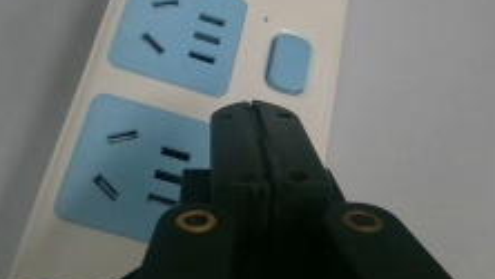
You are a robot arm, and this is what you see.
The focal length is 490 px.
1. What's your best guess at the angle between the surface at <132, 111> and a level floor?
0 deg
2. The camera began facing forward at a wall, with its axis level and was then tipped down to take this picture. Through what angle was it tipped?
68 deg
